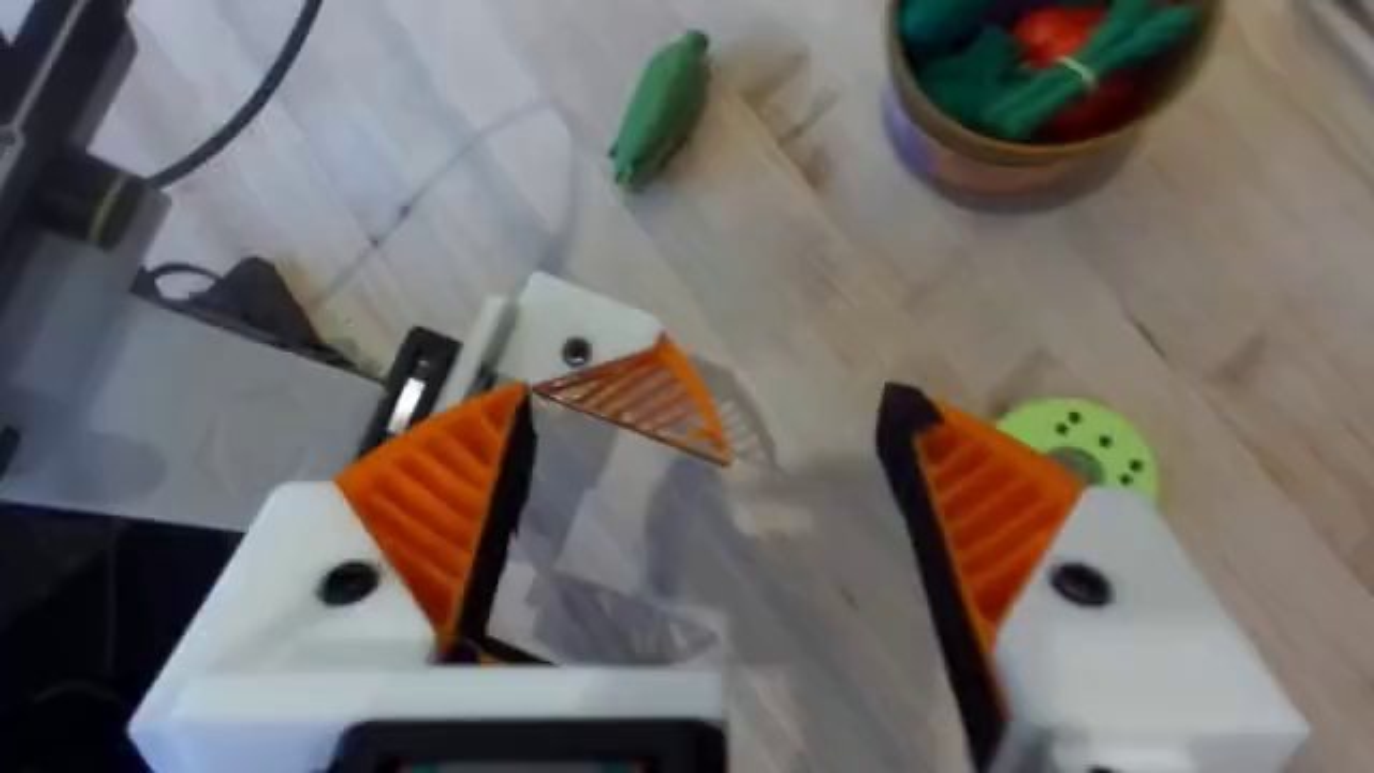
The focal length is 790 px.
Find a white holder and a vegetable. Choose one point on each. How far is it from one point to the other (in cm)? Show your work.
White holder: pixel (563, 329), depth ≈ 28.1 cm
Vegetable: pixel (660, 104), depth ≈ 42.8 cm
Offset in the image plane ≈ 13.4 cm
Depth offset = 42.8 - 28.1 = 14.7 cm
Distance = sqrt(offset in the image plane^2 + depth offset^2) = sqrt(13.4^2 + 14.7^2) = 19.9 cm
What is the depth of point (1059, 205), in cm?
42.9
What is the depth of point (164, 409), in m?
0.21
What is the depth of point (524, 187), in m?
0.47
